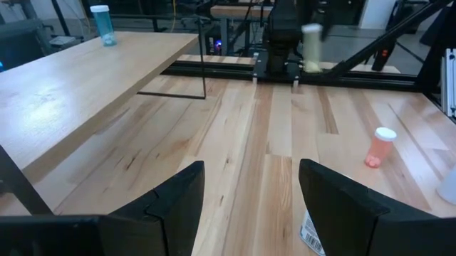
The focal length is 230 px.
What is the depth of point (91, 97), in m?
0.24
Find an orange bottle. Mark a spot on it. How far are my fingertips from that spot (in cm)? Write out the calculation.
Where the fingertips would meet: at (251, 170), depth ≈ 11.0 cm
Orange bottle: at (385, 136), depth ≈ 32.7 cm
Forward = object depth - fingertip depth = 32.7 - 11.0 = 21.7 cm
Right of the fingertips ≈ 21.2 cm
Down from the fingertips ≈ -1.1 cm
Total distance = √(forward² + right² + down²) = √(21.7² + 21.2² + (-1.1)²) = 30.4 cm
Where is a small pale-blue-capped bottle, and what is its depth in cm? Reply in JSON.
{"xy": [100, 10], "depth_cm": 37.4}
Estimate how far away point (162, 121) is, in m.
0.47
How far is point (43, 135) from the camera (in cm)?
18.7
